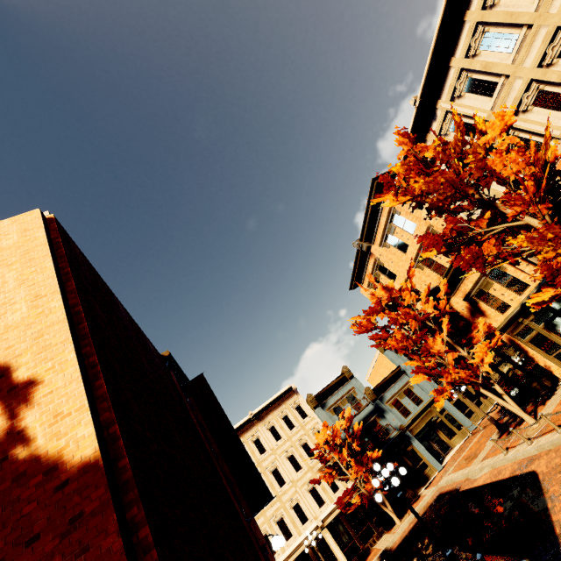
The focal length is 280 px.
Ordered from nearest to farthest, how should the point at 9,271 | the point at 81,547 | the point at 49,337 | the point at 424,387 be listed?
the point at 81,547
the point at 49,337
the point at 9,271
the point at 424,387

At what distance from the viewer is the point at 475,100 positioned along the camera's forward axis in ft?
44.1

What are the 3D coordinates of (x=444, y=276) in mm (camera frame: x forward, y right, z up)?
(18266, 10703, 257)

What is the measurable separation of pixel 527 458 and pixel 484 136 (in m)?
13.5

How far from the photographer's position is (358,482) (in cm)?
2155

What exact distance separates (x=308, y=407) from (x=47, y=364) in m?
27.8

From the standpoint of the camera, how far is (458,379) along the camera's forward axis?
1493 cm

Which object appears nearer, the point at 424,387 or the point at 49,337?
the point at 49,337

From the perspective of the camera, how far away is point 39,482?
113 inches

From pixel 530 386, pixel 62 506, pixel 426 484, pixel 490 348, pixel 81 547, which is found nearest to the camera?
pixel 81 547

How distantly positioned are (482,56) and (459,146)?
22.9ft

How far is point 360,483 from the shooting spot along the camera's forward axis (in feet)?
73.5

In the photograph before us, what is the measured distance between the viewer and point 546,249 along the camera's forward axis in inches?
322

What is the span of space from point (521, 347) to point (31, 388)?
72.1 feet

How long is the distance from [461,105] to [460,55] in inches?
81.1

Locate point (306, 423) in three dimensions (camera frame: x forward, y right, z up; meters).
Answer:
(27.11, 2.50, -13.85)

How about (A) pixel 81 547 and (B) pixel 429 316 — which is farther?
(B) pixel 429 316

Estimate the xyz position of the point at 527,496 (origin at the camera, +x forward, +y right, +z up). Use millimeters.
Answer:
(9883, 8694, -7613)

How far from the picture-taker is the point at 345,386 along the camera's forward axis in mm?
29094

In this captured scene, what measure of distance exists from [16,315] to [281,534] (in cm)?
2653

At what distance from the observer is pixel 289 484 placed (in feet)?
79.2

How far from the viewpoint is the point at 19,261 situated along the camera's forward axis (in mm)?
5227

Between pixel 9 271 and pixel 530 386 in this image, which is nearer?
pixel 9 271
